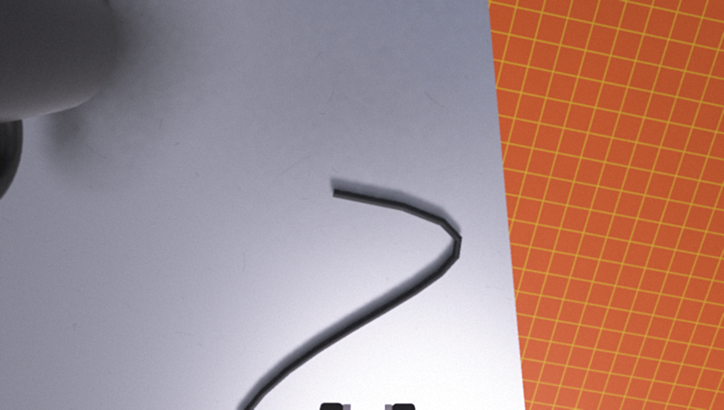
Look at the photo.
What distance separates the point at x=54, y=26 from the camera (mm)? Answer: 202 millimetres
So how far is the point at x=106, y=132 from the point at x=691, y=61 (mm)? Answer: 263 millimetres
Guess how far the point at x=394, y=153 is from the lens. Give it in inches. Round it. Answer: 11 inches
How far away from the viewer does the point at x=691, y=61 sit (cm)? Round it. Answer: 26 centimetres
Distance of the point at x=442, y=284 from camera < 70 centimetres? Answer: Yes
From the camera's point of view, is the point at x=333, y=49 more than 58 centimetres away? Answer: No
